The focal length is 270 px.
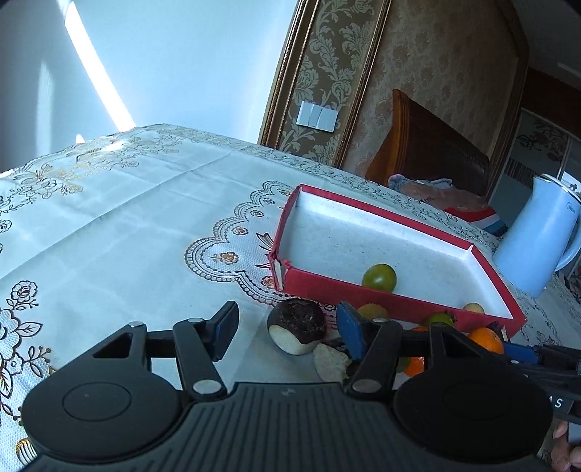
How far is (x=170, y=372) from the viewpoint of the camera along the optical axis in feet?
0.45

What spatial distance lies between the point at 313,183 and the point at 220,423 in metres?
0.48

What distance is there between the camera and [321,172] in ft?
1.99

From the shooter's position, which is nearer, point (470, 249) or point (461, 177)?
point (470, 249)

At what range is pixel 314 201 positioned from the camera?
379 millimetres

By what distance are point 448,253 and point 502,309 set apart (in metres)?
0.14

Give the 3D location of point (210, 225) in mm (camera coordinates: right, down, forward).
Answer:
(-84, -18, 291)

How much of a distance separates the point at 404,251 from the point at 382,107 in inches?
41.24

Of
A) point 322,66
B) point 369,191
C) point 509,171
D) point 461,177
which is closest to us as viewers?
point 369,191

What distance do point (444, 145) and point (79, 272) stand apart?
70.59 inches

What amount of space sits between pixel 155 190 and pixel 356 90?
944 millimetres

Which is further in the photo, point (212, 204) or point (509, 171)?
point (509, 171)

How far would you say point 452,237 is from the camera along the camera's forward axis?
1.273 feet

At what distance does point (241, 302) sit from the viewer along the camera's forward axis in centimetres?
20.8

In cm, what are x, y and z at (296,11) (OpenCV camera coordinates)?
(3.0, -75.0, 64.9)

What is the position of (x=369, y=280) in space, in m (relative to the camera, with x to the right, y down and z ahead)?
(0.077, 0.036, 0.244)

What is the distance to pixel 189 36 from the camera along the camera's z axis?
0.62 meters

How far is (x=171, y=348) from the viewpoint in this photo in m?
0.09

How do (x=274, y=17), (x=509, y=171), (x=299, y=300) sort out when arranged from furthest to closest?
(x=509, y=171) → (x=274, y=17) → (x=299, y=300)

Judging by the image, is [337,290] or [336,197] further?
[336,197]

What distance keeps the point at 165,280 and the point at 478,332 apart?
11.04 inches

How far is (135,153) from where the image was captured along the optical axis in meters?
0.42

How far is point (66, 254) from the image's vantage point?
0.601 ft
